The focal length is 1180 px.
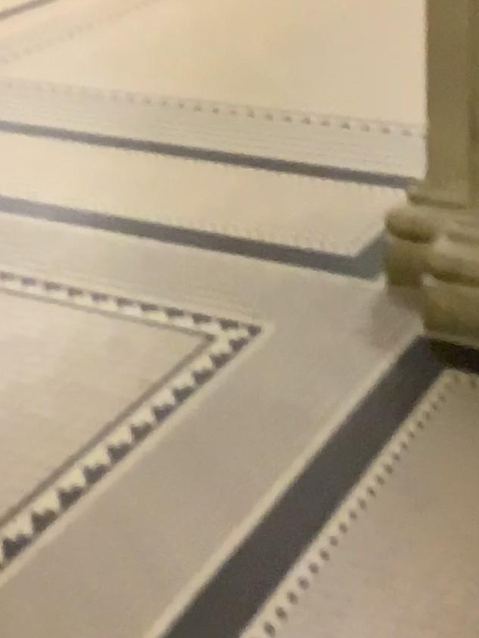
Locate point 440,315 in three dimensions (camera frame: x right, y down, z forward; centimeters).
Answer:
(47, -1, 275)

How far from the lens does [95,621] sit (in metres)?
2.02

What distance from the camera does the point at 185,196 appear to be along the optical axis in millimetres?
3633

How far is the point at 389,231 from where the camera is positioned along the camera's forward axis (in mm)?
2932

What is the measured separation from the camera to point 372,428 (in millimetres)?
2472

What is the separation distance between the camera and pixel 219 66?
4835 mm

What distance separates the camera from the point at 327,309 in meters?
2.95

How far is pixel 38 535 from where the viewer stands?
7.32 ft

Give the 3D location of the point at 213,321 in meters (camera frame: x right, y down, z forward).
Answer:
(-0.06, 0.00, 2.93)

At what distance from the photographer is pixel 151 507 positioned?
7.49 ft

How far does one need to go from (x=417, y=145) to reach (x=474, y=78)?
1.26m

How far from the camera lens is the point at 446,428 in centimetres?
246

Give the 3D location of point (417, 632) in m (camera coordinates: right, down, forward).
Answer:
(0.28, 0.50, 1.95)
